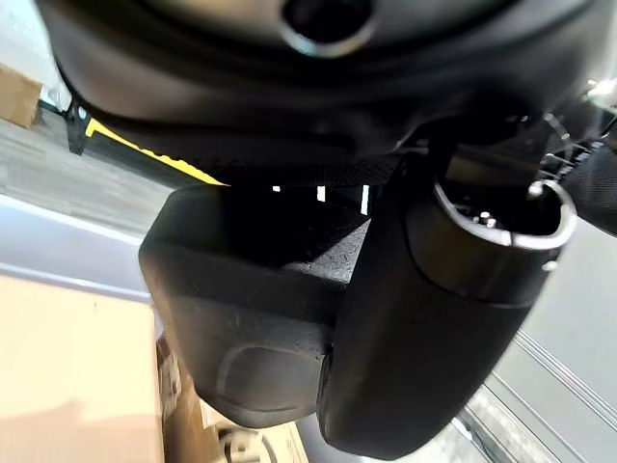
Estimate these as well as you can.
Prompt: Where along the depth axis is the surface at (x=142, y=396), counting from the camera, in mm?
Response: Approximately 332mm

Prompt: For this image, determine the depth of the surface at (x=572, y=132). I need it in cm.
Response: Approximately 8.5cm

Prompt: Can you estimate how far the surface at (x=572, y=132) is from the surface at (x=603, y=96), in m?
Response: Approximately 0.032m

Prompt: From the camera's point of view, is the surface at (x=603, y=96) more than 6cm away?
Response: Yes

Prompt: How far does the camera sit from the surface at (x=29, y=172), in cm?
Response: Approximately 101.2cm

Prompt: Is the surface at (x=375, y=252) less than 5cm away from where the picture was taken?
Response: No

